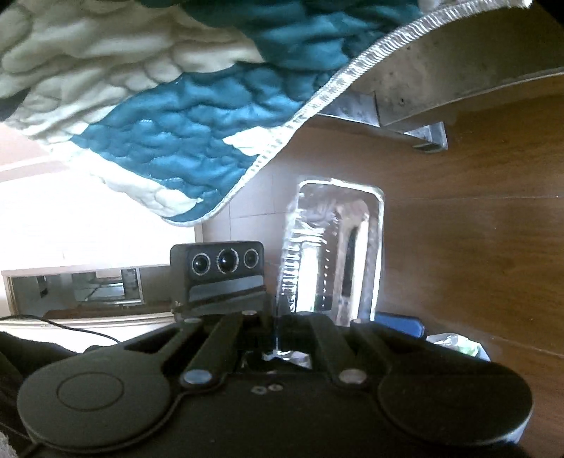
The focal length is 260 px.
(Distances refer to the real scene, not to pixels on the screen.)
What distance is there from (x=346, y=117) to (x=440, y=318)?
0.236m

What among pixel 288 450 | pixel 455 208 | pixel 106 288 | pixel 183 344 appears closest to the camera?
pixel 288 450

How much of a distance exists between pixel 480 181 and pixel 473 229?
0.151 feet

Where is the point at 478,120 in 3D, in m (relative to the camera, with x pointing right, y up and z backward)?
(0.176, 0.102, -0.160)

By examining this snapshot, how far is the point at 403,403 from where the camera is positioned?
0.044 m

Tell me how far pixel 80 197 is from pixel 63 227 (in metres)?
0.333

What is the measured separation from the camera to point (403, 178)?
0.263m

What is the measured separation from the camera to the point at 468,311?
0.207 metres

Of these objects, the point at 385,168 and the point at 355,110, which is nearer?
the point at 355,110

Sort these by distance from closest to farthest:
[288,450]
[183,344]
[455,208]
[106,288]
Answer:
[288,450] → [183,344] → [455,208] → [106,288]

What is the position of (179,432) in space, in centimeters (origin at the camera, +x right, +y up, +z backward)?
(-1.9, -3.8, -3.8)

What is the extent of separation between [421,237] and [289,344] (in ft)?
0.757

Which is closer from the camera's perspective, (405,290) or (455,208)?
(455,208)

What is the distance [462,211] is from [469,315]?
0.106m

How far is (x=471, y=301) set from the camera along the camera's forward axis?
0.203 m

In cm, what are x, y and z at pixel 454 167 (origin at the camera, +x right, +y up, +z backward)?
(16.7, 6.7, -19.8)

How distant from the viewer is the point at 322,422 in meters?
0.043

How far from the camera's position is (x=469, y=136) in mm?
174

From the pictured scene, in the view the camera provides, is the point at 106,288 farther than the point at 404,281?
Yes

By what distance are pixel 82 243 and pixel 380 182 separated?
2.377 metres

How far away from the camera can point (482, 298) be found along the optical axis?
0.190m

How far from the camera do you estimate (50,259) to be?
1.761 meters

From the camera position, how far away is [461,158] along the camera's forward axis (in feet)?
0.619
